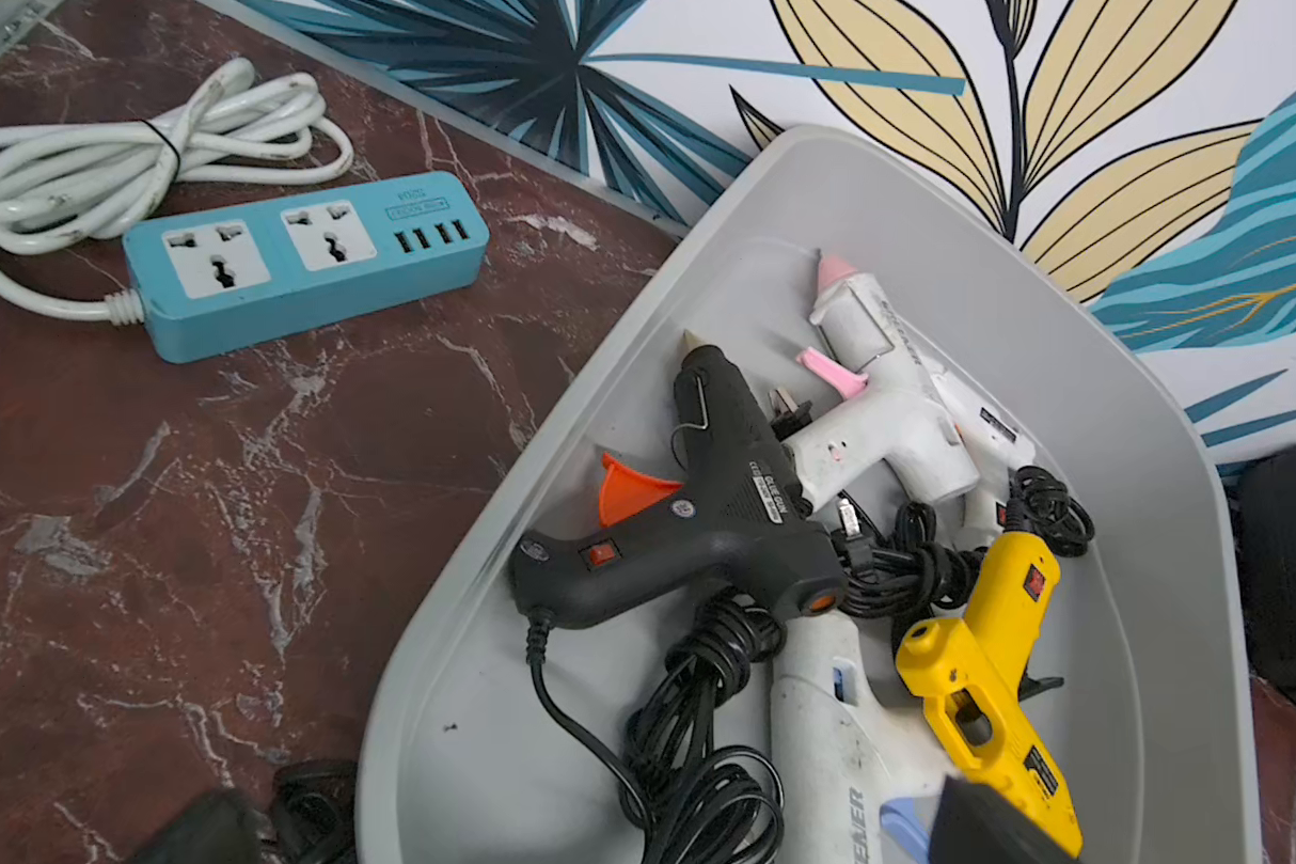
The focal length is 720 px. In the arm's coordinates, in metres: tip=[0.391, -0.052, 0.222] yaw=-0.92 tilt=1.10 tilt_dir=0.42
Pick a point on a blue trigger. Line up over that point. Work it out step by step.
Blue trigger: at (897, 815)
Spot straight below the gripper: (408, 860)
Gap right in the image ~ 0.222 m
Gap up in the image ~ 0.022 m
Image right, in the arm's axes = (cos(yaw), sin(yaw)) = (cos(-0.92), sin(-0.92)) = (0.606, -0.796)
Image up, in the arm's axes = (-sin(yaw), cos(yaw)) = (0.796, 0.606)
Move = gap right * image right + gap up * image up = 0.222 * (0.606, -0.796) + 0.022 * (0.796, 0.606) = (0.152, -0.163) m
New position = tip + move = (0.391, -0.052) + (0.152, -0.163) = (0.543, -0.215) m
Distance to move = sqrt(0.152**2 + (-0.163)**2) = 0.223 m
Lined up to begin with (within 0.02 m)? 0.223 >= 0.02, so no
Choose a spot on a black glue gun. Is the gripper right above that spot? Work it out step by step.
Black glue gun: at (733, 530)
Spot straight below the gripper: (408, 860)
Gap right in the image ~ 0.129 m
Gap up in the image ~ 0.119 m
Image right, in the arm's axes = (cos(yaw), sin(yaw)) = (cos(-0.92), sin(-0.92)) = (0.606, -0.796)
Image up, in the arm's axes = (-sin(yaw), cos(yaw)) = (0.796, 0.606)
Move = gap right * image right + gap up * image up = 0.129 * (0.606, -0.796) + 0.119 * (0.796, 0.606) = (0.173, -0.031) m
New position = tip + move = (0.391, -0.052) + (0.173, -0.031) = (0.564, -0.083) m
Distance to move = sqrt(0.173**2 + (-0.031)**2) = 0.176 m
Lined up (within 0.02 m)? 0.176 >= 0.02, so no
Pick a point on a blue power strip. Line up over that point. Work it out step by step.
Blue power strip: at (256, 271)
Spot straight below the gripper: (408, 860)
Gap right in the image ~ -0.082 m
Gap up in the image ~ 0.208 m
Image right, in the arm's axes = (cos(yaw), sin(yaw)) = (cos(-0.92), sin(-0.92)) = (0.606, -0.796)
Image up, in the arm's axes = (-sin(yaw), cos(yaw)) = (0.796, 0.606)
Move = gap right * image right + gap up * image up = -0.082 * (0.606, -0.796) + 0.208 * (0.796, 0.606) = (0.116, 0.191) m
New position = tip + move = (0.391, -0.052) + (0.116, 0.191) = (0.507, 0.139) m
Distance to move = sqrt(0.116**2 + 0.191**2) = 0.223 m
Lined up to begin with (within 0.02 m)? 0.223 >= 0.02, so no
